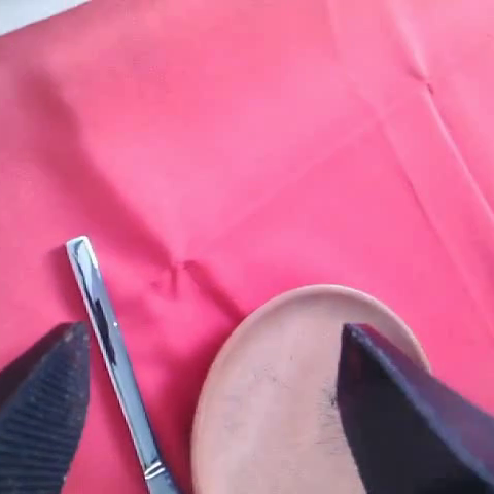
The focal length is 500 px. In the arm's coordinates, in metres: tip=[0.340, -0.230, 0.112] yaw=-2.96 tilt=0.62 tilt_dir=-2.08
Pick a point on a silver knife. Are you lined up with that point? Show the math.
Silver knife: at (159, 479)
Spot straight below the gripper: (102, 319)
Error right in the image ≈ 0.028 m
Error up in the image ≈ -0.073 m
Image right, in the arm's axes = (cos(yaw), sin(yaw)) = (cos(-2.96), sin(-2.96)) = (-0.984, -0.181)
Image up, in the arm's axes = (-sin(yaw), cos(yaw)) = (0.181, -0.984)
Move = error right · image right + error up · image up = 0.028 · (-0.984, -0.181) + (-0.073) · (0.181, -0.984) = (-0.041, 0.067) m
Target = tip + move = (0.340, -0.230) + (-0.041, 0.067) = (0.299, -0.163) m
Distance to move = √((-0.041)² + 0.067²) = 0.079 m
Lined up (within 0.02 m)? 0.079 ≥ 0.02, so no
